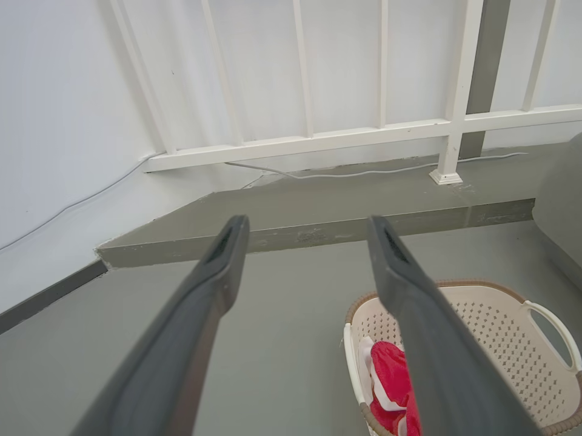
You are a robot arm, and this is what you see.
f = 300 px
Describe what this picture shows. Two dark gripper fingers point out over a grey floor towards a raised ledge with a white railing and a loose cable, with a light-coloured perforated basket holding red and white items at the lower right.
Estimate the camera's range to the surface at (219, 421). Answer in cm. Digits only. 49.3
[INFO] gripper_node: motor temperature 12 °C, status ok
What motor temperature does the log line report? 12 °C
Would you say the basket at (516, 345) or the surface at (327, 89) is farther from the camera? surface at (327, 89)
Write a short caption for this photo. A gripper hovers above a grey floor beside a pale basket with red and white items inside.
